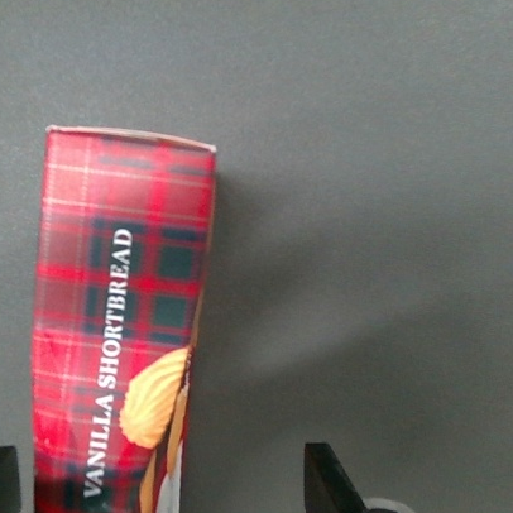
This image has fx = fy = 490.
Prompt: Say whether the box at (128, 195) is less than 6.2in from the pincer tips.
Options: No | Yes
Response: Yes

